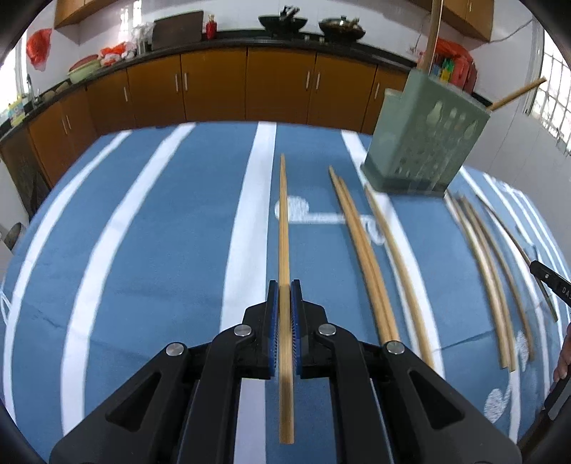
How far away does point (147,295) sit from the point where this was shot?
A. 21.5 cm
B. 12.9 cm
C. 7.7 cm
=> B
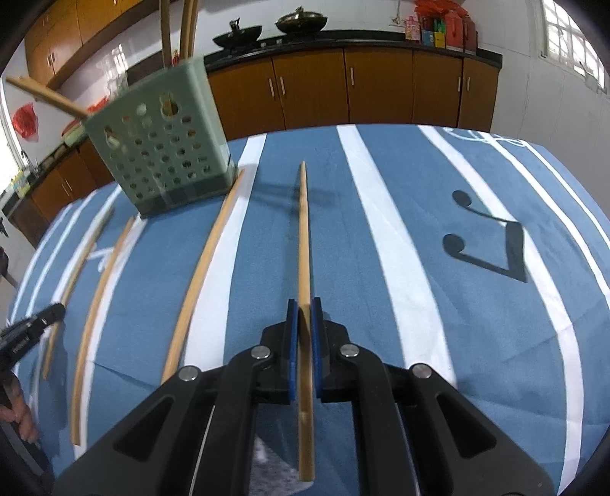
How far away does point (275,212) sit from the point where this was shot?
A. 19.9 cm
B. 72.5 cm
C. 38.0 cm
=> A
